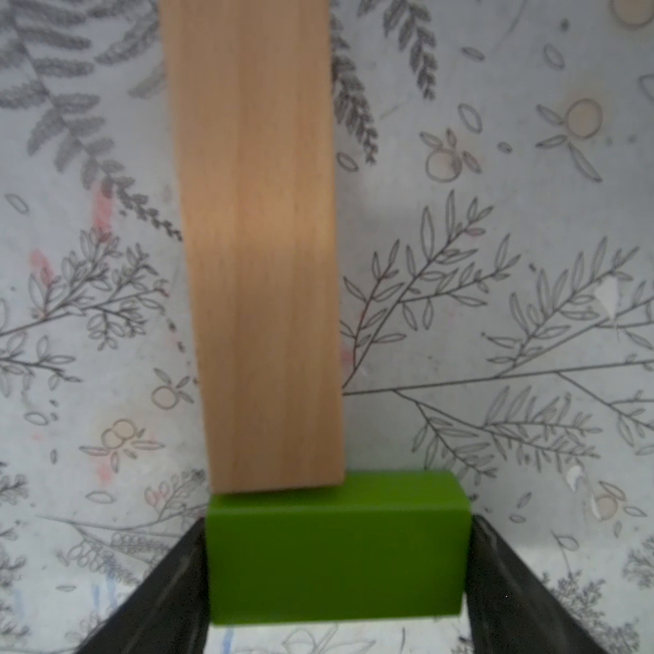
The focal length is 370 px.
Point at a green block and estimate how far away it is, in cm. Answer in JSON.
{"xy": [357, 550], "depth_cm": 8.4}
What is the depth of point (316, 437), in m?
0.08
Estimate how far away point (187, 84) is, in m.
0.07
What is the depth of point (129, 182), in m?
0.08
